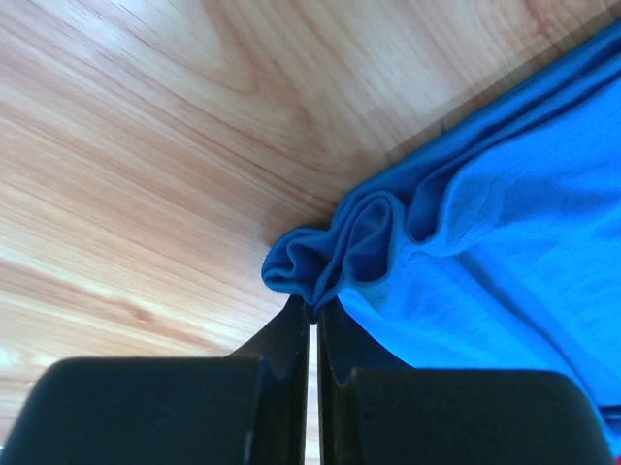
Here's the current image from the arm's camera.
The camera is separated from the spot at <200, 163> by 100 millimeters.
Seen from the camera, of the spot at <107, 42> and the spot at <566, 336> the further one is the spot at <566, 336>.
Between the spot at <585, 136> and the spot at <304, 19>, the one that comes first in depth is the spot at <304, 19>.
The spot at <585, 136> lies at a distance from the spot at <566, 336> of about 145 millimeters.
The distance from the spot at <107, 42> to the spot at <200, 163> is 34 millimeters.
A string stretched from the spot at <13, 139> to the spot at <101, 175> would measure 20 millimeters.
